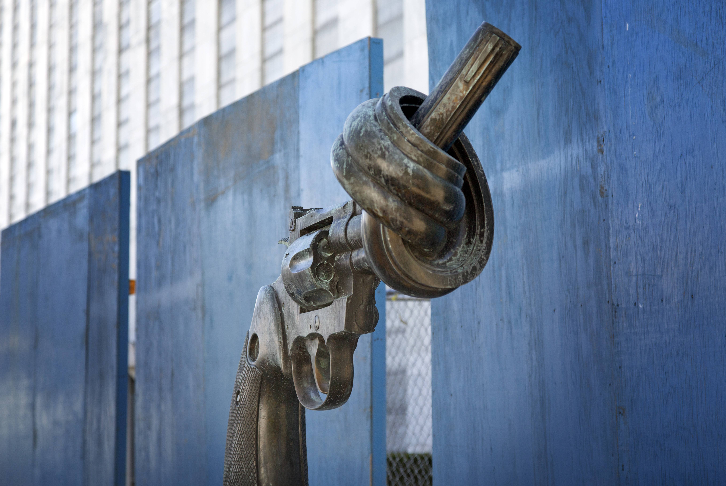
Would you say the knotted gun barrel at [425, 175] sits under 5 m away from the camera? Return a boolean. True
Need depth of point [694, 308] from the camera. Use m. 5.58
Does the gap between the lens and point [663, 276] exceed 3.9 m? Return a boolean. True
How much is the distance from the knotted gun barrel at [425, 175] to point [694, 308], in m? 2.10
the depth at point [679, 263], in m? 5.67
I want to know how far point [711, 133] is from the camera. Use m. 5.57
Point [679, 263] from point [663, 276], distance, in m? 0.13
